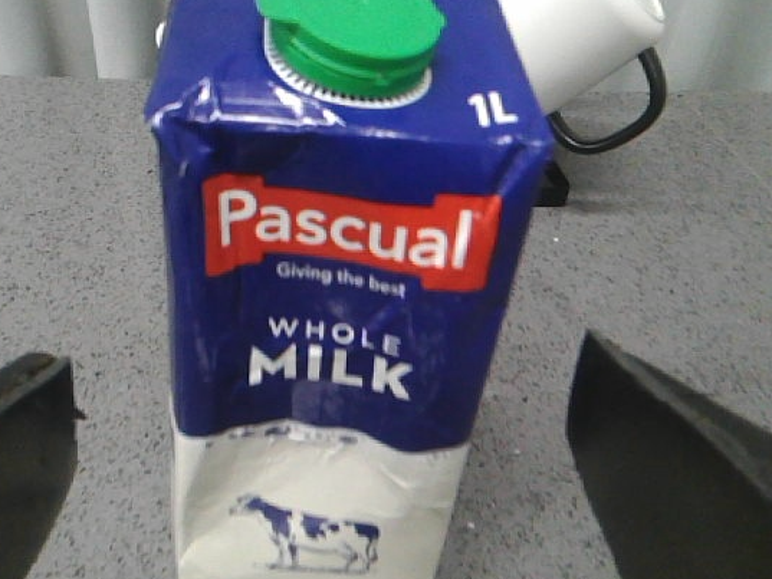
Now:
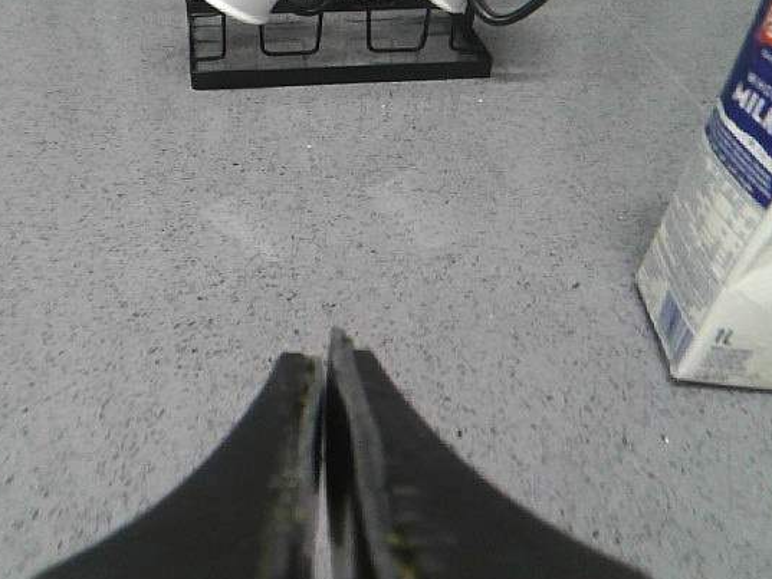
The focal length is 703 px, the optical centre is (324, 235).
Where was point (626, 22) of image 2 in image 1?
[721, 134]
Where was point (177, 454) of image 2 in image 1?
out of view
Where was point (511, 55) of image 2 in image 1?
[588, 175]
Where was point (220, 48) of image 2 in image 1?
hidden
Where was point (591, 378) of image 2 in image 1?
out of view
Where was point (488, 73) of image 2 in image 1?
[563, 201]
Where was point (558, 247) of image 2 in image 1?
hidden
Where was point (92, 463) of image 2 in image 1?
out of view
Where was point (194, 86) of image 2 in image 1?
hidden
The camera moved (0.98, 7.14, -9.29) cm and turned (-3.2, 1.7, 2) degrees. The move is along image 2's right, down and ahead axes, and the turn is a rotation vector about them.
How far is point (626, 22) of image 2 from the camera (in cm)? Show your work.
Same point in image 1: (721, 134)
Lens distortion: small
Without the rotation = (721, 134) rotated by (3.2, -1.7, -2) degrees = (693, 82)
Shift in x = 693 − 626 = 67 px
Pixels from centre = 693 − 324 = 369 px
Depth = (focal length × move right − pixels from centre × move ahead) / shift = (703 × 0.98 − 369 × (-9.29)) / 67 = (688.94 − (-3428.01)) / 67 = 4116.95 / 67 = 61.4 cm
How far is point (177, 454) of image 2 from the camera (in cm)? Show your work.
Same point in image 1: out of view, so can't triangulate
Depth ≈ 28.4 cm
